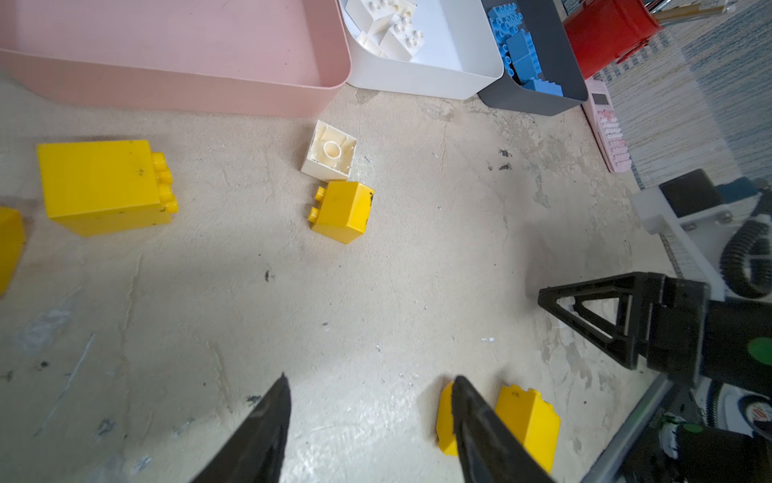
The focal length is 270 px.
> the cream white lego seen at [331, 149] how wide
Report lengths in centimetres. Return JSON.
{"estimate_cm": 3.0}
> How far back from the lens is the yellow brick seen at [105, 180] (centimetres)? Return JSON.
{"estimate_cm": 12.2}
